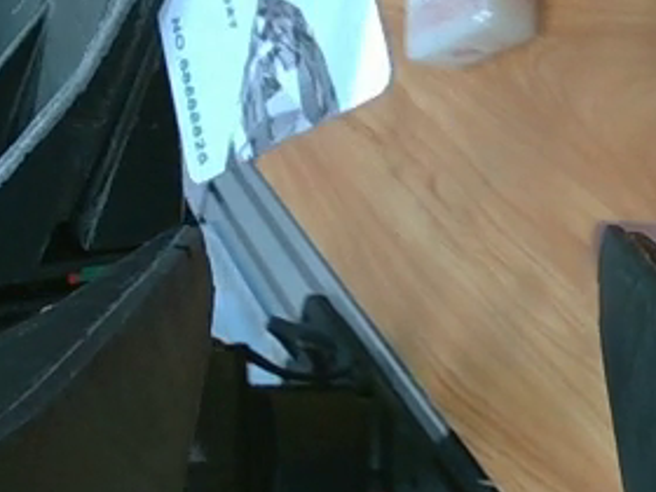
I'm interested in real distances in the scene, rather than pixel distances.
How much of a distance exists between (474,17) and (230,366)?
0.185 meters

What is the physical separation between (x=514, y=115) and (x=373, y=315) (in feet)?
0.490

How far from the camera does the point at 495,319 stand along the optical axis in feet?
1.455

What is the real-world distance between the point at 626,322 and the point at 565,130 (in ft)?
0.973

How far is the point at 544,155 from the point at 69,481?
1.150 ft

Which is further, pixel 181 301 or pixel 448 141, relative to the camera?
pixel 448 141

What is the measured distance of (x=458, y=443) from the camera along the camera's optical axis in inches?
18.12

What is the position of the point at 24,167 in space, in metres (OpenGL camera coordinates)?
(-0.054, 0.014, -0.184)

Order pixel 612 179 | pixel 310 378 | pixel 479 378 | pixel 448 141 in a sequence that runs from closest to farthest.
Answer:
pixel 612 179 < pixel 479 378 < pixel 448 141 < pixel 310 378

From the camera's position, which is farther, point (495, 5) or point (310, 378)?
point (310, 378)

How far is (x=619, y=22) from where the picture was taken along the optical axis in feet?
1.246

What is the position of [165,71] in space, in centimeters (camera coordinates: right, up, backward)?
(-2.8, 3.1, -17.7)

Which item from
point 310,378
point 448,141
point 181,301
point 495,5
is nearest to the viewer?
point 181,301

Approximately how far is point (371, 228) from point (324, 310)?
0.057 metres

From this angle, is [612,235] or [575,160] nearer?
[612,235]

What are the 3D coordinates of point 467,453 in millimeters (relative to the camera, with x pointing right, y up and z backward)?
(63, -91, -456)

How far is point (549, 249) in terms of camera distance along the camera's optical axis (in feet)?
1.353

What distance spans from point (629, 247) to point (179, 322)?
0.059 meters

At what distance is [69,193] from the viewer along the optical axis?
0.193m

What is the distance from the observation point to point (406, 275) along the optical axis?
0.511 meters

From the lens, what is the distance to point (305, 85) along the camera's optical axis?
134 mm

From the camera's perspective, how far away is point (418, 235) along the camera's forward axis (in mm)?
504

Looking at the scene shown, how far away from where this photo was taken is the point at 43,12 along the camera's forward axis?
0.601 feet
